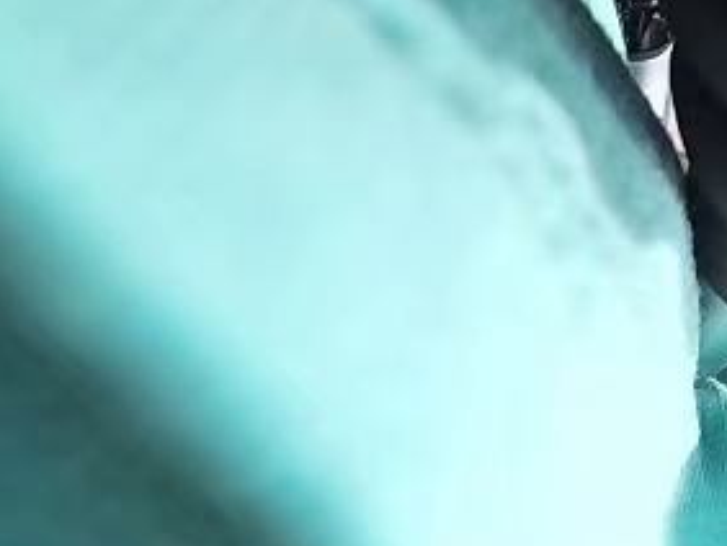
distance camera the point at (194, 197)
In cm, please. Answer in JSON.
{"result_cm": 7.7}
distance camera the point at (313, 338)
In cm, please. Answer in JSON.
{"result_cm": 8.1}
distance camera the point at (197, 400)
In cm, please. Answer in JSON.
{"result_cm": 6.1}
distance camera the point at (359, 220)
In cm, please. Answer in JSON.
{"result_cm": 10.0}
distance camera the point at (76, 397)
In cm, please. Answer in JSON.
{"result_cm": 6.3}
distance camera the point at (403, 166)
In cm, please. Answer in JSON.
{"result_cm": 10.6}
